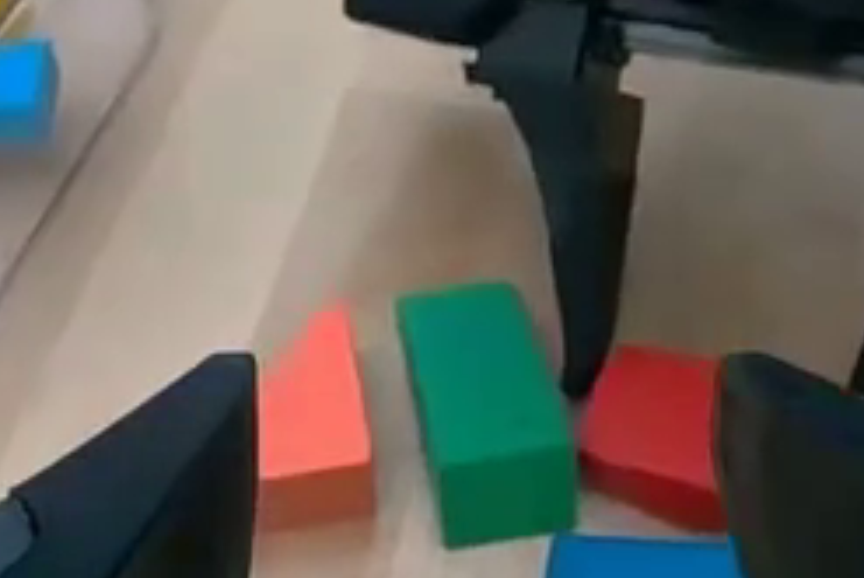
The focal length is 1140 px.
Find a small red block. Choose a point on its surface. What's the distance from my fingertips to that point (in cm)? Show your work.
Where the fingertips would meet: pixel (478, 425), depth ≈ 11.0 cm
Small red block: pixel (652, 436), depth ≈ 23.7 cm
Forward = object depth − fingertip depth = 23.7 − 11.0 = 12.7 cm
Right of the fingertips ≈ 4.8 cm
Down from the fingertips ≈ 2.5 cm
Straight-line distance = √(forward² + right² + down²) = √(12.7² + 4.8² + 2.5²) = 13.8 cm
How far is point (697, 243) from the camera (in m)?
0.291
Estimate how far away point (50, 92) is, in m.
0.295
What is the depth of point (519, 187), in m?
0.303
